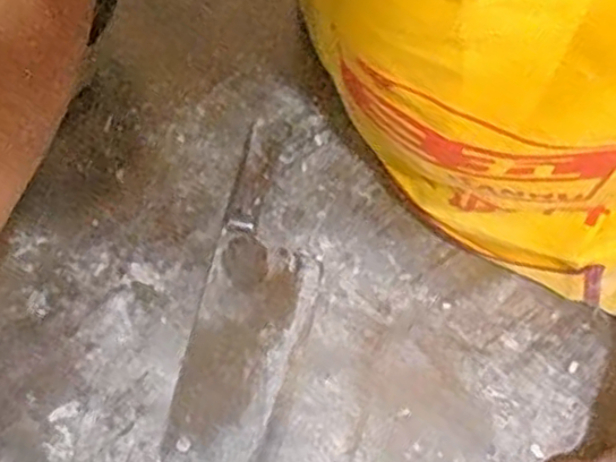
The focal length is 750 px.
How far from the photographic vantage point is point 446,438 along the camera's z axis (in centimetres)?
50.5

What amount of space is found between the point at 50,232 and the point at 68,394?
4.98 inches

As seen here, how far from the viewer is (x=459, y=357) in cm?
53.6

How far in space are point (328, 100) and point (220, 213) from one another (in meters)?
0.136

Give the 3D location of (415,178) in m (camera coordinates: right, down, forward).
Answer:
(0.070, -0.034, 0.513)

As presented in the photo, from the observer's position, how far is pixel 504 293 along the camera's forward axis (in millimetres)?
563

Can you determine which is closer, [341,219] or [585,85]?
[585,85]

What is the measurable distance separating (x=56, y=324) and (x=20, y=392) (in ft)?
0.178

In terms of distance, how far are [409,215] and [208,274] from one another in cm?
16.0

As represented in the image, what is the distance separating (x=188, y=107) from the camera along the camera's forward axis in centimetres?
61.2

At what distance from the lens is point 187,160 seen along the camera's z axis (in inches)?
23.27

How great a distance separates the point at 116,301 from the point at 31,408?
95 millimetres

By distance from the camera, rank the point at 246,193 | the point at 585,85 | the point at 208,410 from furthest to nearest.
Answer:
the point at 246,193 → the point at 208,410 → the point at 585,85

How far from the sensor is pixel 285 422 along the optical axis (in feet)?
1.635

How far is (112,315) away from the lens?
1.725 feet

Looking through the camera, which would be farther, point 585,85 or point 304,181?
point 304,181

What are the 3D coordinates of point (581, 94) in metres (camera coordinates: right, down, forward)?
(0.112, -0.055, 0.331)

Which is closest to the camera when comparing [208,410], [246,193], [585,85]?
[585,85]

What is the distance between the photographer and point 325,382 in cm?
51.4

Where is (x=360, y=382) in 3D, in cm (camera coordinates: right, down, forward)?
(3.6, 10.5, 51.8)

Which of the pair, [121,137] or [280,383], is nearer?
[280,383]

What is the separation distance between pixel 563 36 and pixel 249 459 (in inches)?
12.51

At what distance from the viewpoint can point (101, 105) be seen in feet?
1.973
